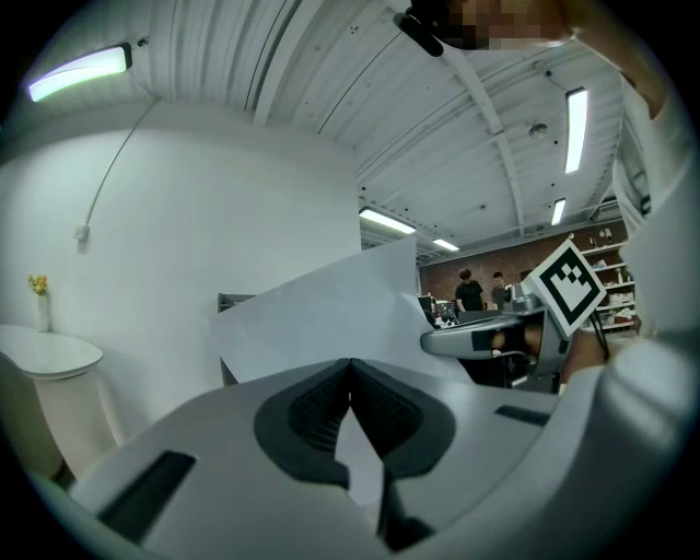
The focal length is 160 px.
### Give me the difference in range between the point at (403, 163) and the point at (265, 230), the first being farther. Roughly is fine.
Measured from the camera, the point at (403, 163) sits behind the point at (265, 230) by 0.8 m.

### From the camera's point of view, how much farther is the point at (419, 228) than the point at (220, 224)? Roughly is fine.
The point at (419, 228) is farther from the camera than the point at (220, 224) by 2.7 m.

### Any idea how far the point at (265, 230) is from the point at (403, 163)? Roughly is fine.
Measured in 3D, the distance from the point at (265, 230) to the point at (403, 163) is 1.8 m.

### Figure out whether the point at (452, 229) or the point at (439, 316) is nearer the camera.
For the point at (439, 316) versus the point at (452, 229), closer to the camera is the point at (439, 316).

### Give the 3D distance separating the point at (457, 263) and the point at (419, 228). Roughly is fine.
The segment joining the point at (457, 263) and the point at (419, 228) has a length of 2.4 m.

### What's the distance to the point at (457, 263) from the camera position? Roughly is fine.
From the lens, the point at (457, 263) is about 4.7 m away.

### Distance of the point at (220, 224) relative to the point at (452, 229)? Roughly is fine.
Measured in 3D, the distance from the point at (452, 229) to the point at (220, 224) is 4.2 m.

